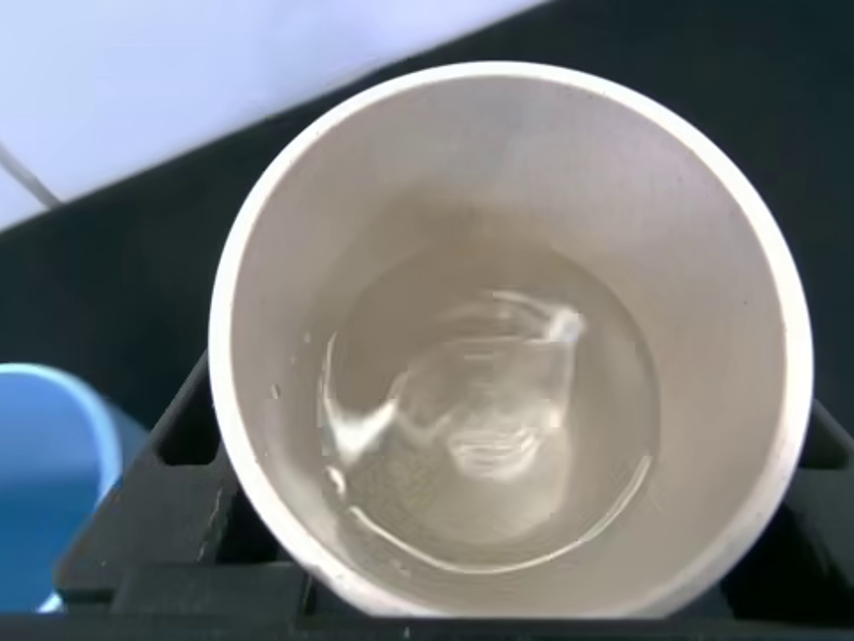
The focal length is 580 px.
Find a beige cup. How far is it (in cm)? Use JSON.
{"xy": [529, 143], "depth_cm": 9.6}
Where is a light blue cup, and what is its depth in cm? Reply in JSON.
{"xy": [2, 447], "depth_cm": 17.9}
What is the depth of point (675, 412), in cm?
9.9
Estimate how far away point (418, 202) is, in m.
0.107
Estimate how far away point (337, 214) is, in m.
0.098
